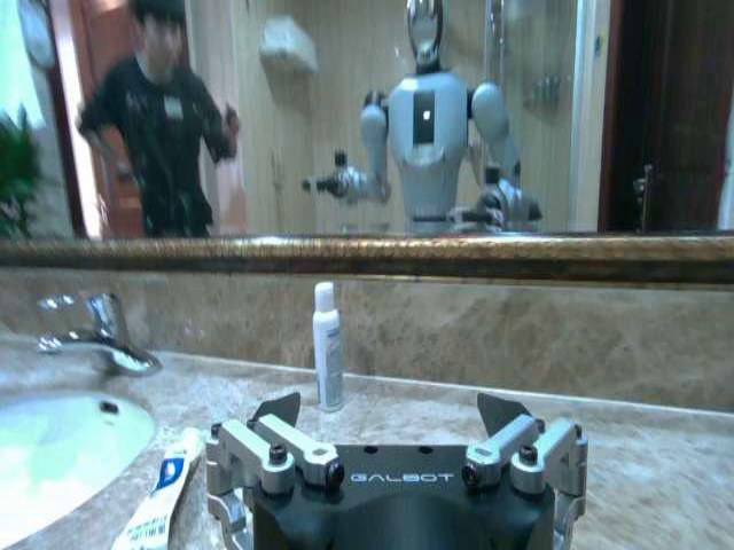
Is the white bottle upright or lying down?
Standing upright

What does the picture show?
A robot gripper is over a marble bathroom counter with a sink, a tube and a white bottle, while a mirror reflects a robot and a person.

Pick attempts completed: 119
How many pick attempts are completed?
119 pick attempts have been completed.

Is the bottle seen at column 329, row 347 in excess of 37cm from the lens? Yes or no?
yes

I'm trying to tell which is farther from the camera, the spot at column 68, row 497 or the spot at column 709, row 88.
spot at column 709, row 88

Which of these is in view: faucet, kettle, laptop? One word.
Faucet

